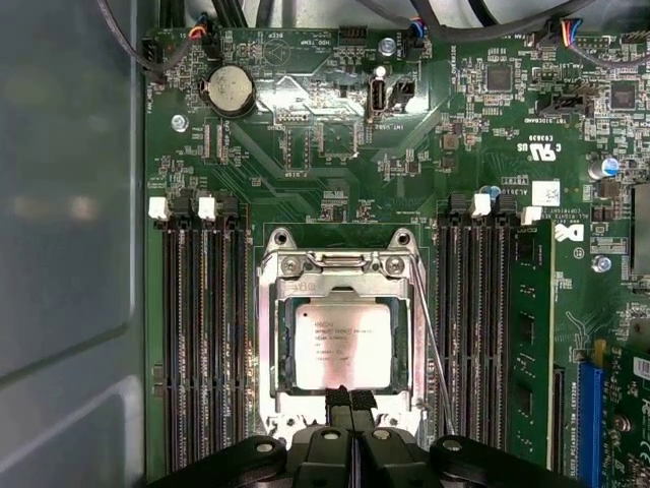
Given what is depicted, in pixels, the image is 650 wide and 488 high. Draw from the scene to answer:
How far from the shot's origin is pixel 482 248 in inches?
7.14

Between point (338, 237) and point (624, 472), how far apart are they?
0.499 feet

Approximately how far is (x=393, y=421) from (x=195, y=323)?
9.7 cm

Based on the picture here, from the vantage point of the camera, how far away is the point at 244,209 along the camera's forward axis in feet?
0.602

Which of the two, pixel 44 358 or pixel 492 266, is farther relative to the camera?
pixel 492 266

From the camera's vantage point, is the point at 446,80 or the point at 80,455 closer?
the point at 80,455

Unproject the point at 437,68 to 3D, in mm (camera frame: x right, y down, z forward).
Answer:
(52, -83, 184)

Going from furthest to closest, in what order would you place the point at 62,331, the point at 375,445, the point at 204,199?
the point at 204,199 > the point at 62,331 > the point at 375,445

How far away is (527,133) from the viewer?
0.184 metres

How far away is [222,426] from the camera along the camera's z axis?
0.184 meters

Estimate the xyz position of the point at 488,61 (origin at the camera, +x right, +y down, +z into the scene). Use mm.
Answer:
(75, -87, 184)

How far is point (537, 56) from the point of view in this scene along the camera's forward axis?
18.4 centimetres

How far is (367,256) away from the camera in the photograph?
179 millimetres

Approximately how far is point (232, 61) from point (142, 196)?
74 mm

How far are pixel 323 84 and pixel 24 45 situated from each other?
0.111 metres

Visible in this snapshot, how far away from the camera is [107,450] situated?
16.2cm

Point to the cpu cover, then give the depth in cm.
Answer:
(274, 346), 18.3 cm

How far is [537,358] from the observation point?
0.160 m
